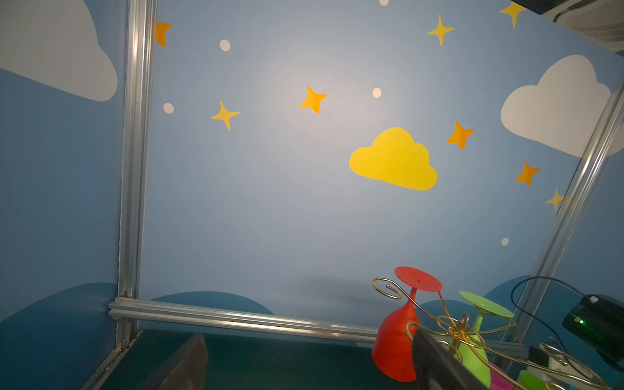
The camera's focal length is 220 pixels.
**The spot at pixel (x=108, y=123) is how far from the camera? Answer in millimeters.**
427

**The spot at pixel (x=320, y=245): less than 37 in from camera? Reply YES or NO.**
YES.

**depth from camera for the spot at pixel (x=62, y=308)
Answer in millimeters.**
399

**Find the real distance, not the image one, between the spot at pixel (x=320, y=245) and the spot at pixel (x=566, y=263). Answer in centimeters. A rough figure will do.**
74

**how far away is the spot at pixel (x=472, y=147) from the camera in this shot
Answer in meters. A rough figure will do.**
0.58

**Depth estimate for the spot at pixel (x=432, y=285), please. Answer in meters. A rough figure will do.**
0.36

